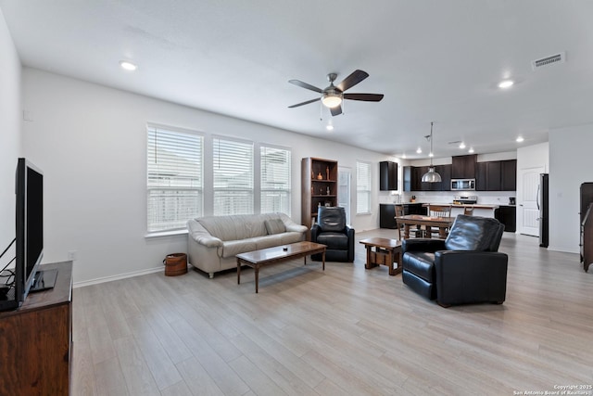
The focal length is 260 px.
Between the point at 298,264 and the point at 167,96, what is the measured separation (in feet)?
11.5

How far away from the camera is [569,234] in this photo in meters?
5.52

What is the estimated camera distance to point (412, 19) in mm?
2203

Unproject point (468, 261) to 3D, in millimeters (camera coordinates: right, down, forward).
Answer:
(1922, 704, 2865)

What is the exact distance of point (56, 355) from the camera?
4.31 feet

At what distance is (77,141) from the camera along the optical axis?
11.4 ft

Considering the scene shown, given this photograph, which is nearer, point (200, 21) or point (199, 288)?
point (200, 21)

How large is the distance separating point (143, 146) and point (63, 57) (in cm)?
136

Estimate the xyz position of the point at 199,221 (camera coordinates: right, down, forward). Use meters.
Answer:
(-1.68, 0.40, 4.43)

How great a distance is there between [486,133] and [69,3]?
24.6ft

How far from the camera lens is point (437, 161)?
33.2 feet

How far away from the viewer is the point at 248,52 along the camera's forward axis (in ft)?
9.05

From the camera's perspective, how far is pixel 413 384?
1.73m

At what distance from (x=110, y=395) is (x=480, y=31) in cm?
407

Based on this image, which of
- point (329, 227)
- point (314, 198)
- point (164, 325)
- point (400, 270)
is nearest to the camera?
point (164, 325)

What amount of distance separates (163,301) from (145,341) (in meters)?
0.84

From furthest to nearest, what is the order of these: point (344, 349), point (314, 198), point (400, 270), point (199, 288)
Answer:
1. point (314, 198)
2. point (400, 270)
3. point (199, 288)
4. point (344, 349)

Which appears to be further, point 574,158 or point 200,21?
point 574,158

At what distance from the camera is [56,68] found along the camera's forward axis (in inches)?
124

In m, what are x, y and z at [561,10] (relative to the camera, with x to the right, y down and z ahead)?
(2.14, -1.51, 2.06)

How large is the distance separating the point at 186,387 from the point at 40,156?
3.40 metres

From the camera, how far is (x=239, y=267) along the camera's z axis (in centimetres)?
360

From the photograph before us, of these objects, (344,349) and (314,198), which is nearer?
(344,349)
